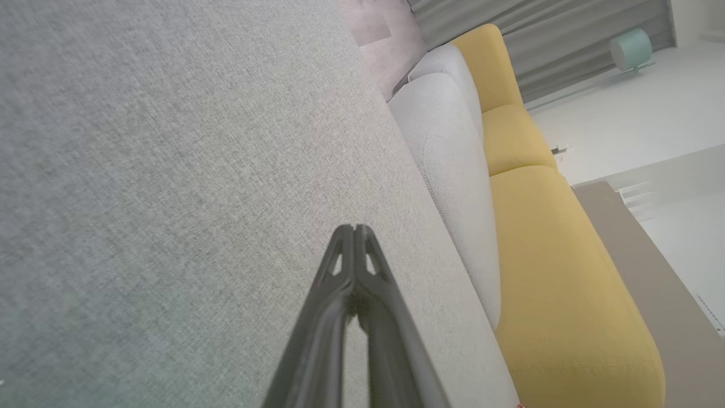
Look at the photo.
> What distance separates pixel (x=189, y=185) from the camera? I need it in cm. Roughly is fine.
13
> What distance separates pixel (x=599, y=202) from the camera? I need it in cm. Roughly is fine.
157
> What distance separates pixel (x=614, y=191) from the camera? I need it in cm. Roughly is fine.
159
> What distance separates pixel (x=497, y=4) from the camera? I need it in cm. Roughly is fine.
299
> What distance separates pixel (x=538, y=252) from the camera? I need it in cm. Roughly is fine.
106
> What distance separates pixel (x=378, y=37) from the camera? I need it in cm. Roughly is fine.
182
